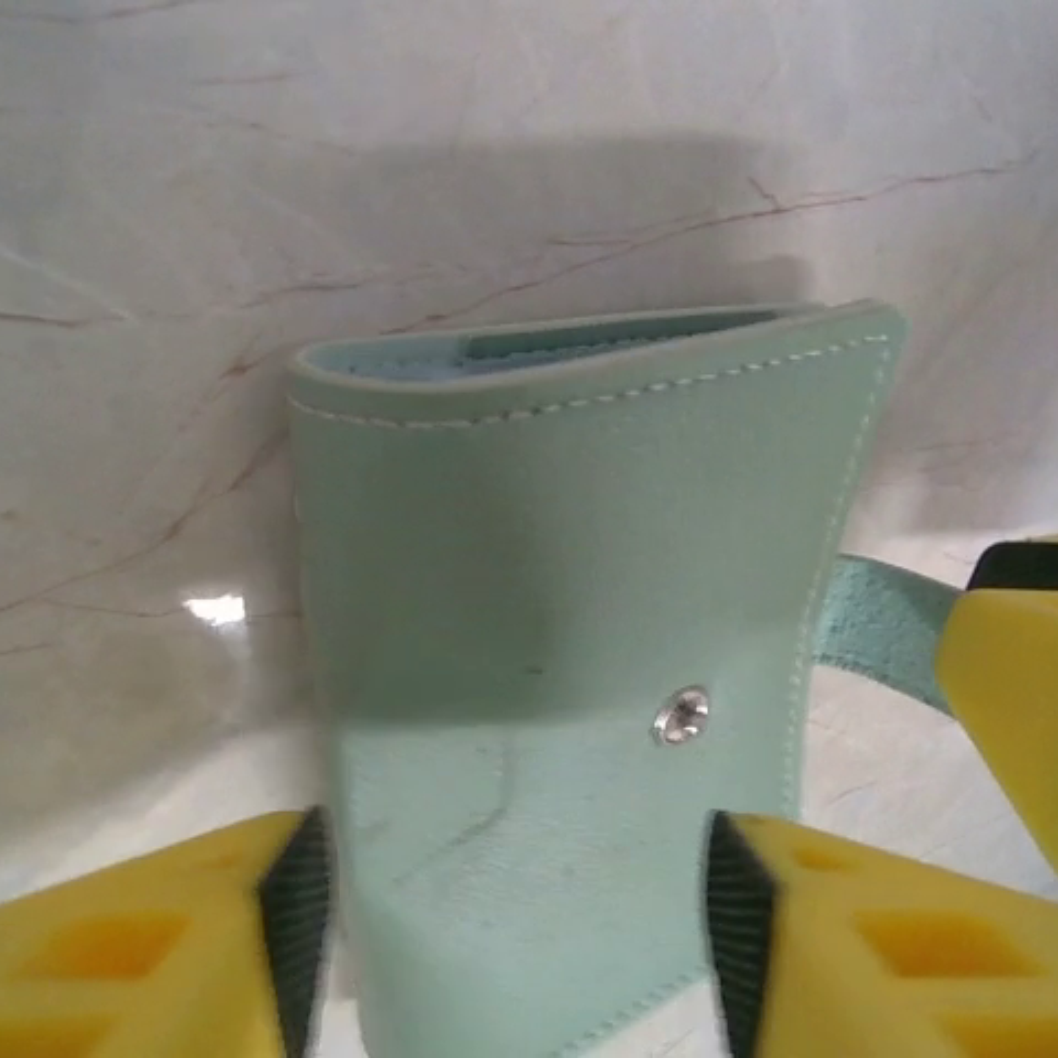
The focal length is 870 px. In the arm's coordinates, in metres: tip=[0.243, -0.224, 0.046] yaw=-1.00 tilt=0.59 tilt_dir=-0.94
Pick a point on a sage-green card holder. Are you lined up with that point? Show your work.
Sage-green card holder: pixel (571, 596)
Going straight down, the gripper lands at: (456, 790)
Offset right in the picture ~ 0.012 m
Offset up in the picture ~ 0.024 m
Picture right, in the arm's axes = (cos(yaw), sin(yaw)) = (cos(-1.00), sin(-1.00)) = (0.540, -0.841)
Picture up, in the arm's axes = (-sin(yaw), cos(yaw)) = (0.841, 0.540)
Move = offset right * picture right + offset up * picture up = 0.012 * (0.540, -0.841) + 0.024 * (0.841, 0.540) = (0.027, 0.003) m
Target = tip + move = (0.243, -0.224) + (0.027, 0.003) = (0.270, -0.221) m
Length of the move = sqrt(0.027**2 + 0.003**2) = 0.027 m
Lined up (within 0.02 m)? 0.027 >= 0.02, so no
